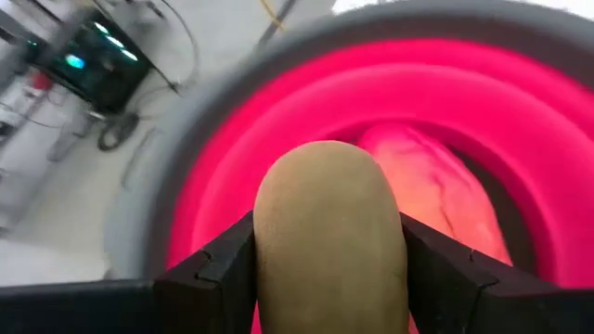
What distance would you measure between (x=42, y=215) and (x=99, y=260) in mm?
687

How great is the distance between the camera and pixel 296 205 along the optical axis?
81mm

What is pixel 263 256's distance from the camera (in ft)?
0.268

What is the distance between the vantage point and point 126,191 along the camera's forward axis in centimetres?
14.1

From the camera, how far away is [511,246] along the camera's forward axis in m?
0.140

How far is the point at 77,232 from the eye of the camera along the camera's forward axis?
171.2 cm

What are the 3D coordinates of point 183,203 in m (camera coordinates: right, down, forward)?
(-0.057, 0.017, 0.147)

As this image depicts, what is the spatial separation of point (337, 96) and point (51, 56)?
2.243 metres

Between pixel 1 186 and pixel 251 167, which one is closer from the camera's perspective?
pixel 251 167

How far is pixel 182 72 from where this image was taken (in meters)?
2.041

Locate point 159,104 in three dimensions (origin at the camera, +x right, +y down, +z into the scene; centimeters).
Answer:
(-92.5, -43.4, 197.4)

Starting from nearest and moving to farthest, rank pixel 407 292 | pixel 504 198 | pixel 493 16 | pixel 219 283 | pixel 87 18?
pixel 219 283 → pixel 407 292 → pixel 493 16 → pixel 504 198 → pixel 87 18

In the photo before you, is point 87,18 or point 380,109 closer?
point 380,109

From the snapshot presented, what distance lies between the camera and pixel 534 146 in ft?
0.415

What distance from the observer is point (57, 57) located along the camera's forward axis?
1.750 m

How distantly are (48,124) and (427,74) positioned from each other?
9.711 ft

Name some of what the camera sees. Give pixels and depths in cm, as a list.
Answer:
- elongated red-orange fruit (436, 189): 11.9 cm
- olive-brown oval fruit (330, 242): 7.7 cm

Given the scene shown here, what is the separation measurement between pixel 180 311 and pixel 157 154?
115 millimetres
